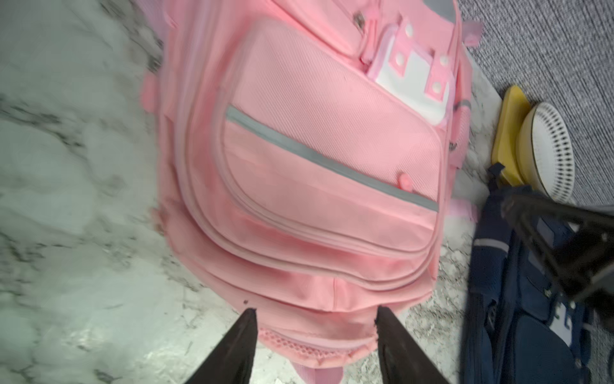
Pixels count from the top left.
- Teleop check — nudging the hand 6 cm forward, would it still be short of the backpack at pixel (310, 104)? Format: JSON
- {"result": true}
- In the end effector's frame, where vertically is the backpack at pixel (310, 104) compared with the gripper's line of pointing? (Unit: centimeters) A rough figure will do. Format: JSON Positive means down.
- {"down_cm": -7}
